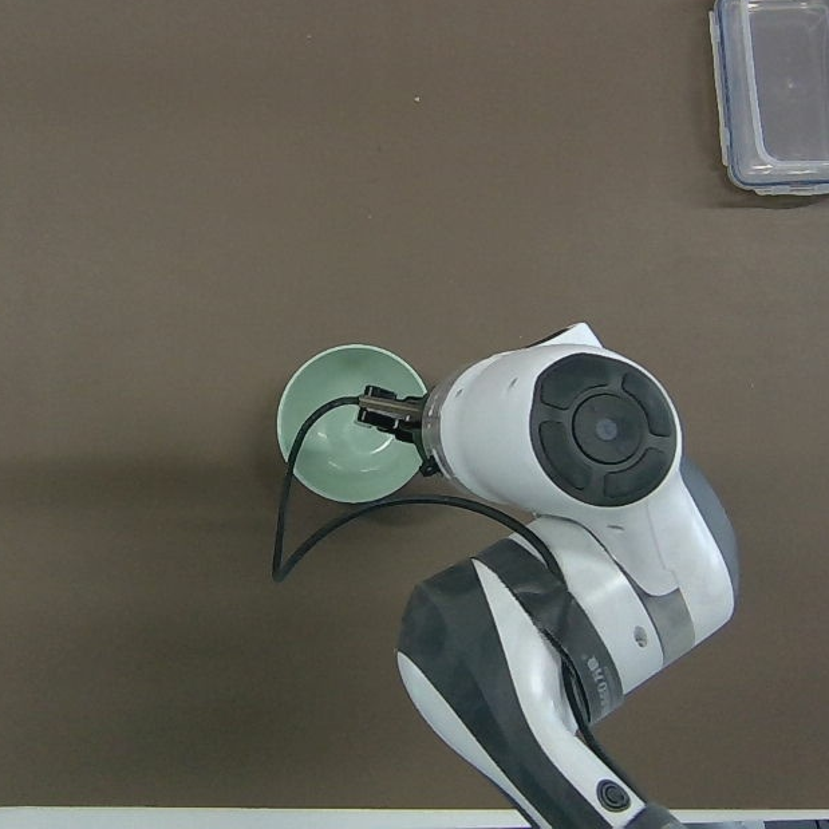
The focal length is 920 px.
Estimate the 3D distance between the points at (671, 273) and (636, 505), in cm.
50.8
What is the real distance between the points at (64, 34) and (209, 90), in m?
0.15
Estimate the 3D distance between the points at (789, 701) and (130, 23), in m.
0.88
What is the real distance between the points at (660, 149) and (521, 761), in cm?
64.0
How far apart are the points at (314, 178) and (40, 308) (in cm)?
28.6
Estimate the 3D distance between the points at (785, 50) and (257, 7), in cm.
51.3
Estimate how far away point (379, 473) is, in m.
0.81
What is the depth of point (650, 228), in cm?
87.4
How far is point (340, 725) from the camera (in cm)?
81.8
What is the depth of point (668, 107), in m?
0.88
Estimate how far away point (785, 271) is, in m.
0.87
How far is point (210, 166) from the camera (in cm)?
88.0
